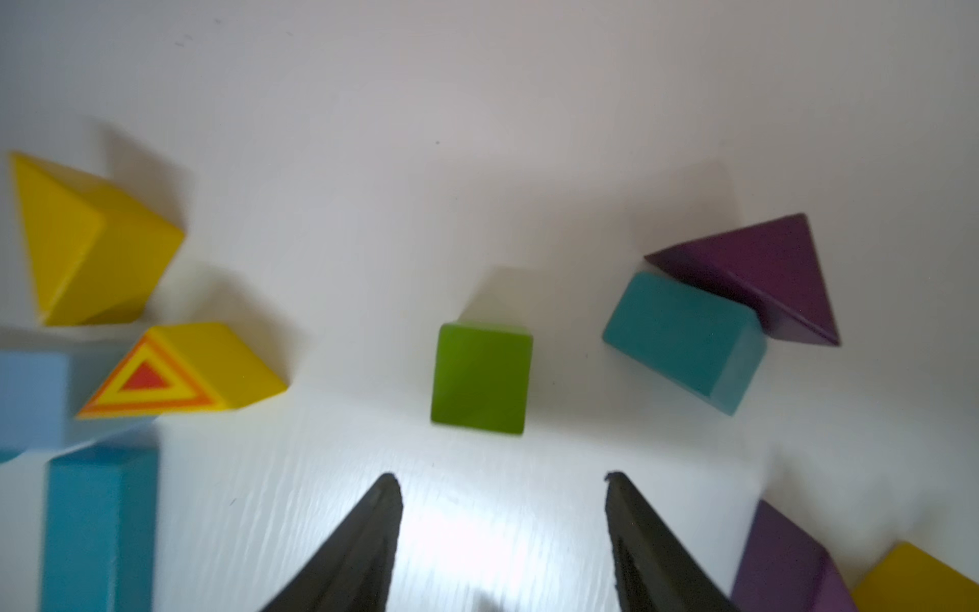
[INFO] the matte green cube measured width (m): 0.03
[INFO] the matte green cube depth value (m): 0.11
